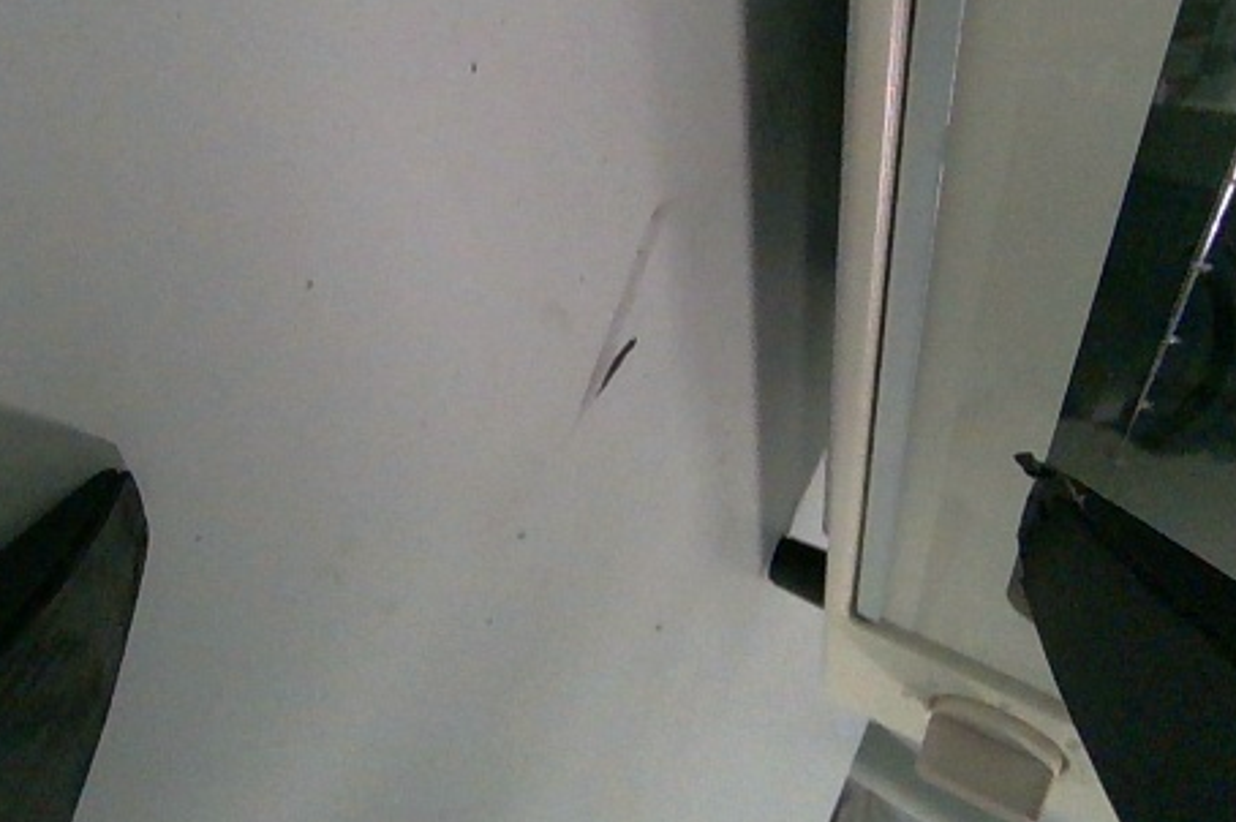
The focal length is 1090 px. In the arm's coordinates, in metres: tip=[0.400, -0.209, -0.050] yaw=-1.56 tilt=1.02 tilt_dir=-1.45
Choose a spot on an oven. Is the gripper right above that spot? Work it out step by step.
Oven: at (1005, 129)
Spot straight below the gripper: (295, 383)
Offset right in the picture ≈ 0.103 m
Offset up in the picture ≈ 0.011 m
Picture right, in the arm's axes = (cos(yaw), sin(yaw)) = (cos(-1.56), sin(-1.56)) = (0.011, -1.000)
Picture up, in the arm's axes = (-sin(yaw), cos(yaw)) = (1.000, 0.011)
Move = offset right × picture right + offset up × picture up = 0.103 × (0.011, -1.000) + 0.011 × (1.000, 0.011) = (0.012, -0.103) m
New position = tip + move = (0.400, -0.209) + (0.012, -0.103) = (0.412, -0.312) m
Distance to move = √(0.012² + (-0.103)²) = 0.104 m
Lined up (within 0.02 m)? 0.104 ≥ 0.02, so no
